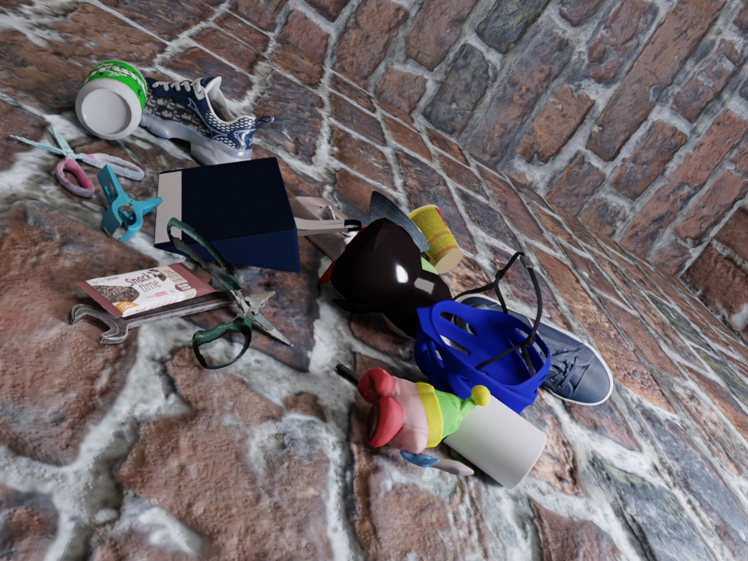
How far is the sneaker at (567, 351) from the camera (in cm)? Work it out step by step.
Opposite edges: (458, 299), (608, 399)
Physical size parallel to the image plane ≈ 28.8 cm
Size in the image = √((608 - 458)² + (399 - 299)²) = 180 px
Focal length ≈ 710 px
Depth = focal length · physical size / size in the image = 710 · 28.8 / 180 = 113.6 cm
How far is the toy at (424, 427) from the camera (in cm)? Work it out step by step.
Opposite edges: (362, 376), (487, 404)
Physical size parallel to the image plane ≈ 14.0 cm
Size in the image = √((487 - 362)² + (404 - 376)²) = 128 px
Depth = focal length · physical size / size in the image = 710 · 14.0 / 128 = 77.7 cm
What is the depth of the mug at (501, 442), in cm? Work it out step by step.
Opposite edges: (463, 418), (532, 468)
Physical size parallel to the image plane ≈ 10.3 cm
Size in the image = √((532 - 463)² + (468 - 418)²) = 85 px
Depth = focal length · physical size / size in the image = 710 · 10.3 / 85 = 86.0 cm
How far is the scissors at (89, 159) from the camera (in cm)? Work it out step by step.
Opposite edges: (9, 136), (143, 176)
Physical size parallel to the image plane ≈ 18.0 cm
Size in the image = √((143 - 9)² + (176 - 136)²) = 140 px
Depth = focal length · physical size / size in the image = 710 · 18.0 / 140 = 91.3 cm
